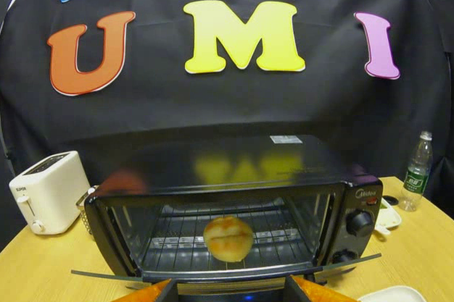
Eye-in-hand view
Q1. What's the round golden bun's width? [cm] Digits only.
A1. 6.7

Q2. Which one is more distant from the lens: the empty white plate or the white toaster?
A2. white toaster

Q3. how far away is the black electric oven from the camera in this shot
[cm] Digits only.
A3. 26.5

